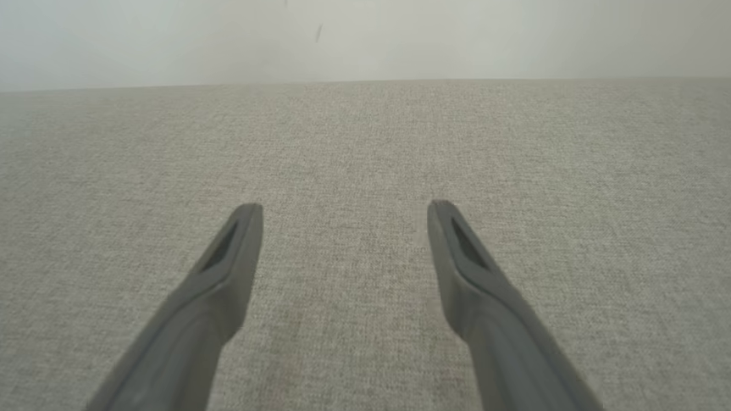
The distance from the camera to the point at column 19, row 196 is 20.9 cm.
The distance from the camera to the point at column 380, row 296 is 14.7 cm.
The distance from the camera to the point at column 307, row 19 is 45.5 cm.
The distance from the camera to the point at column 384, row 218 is 17.8 cm.
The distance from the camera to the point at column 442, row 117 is 25.5 cm.
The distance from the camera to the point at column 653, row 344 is 12.9 cm.
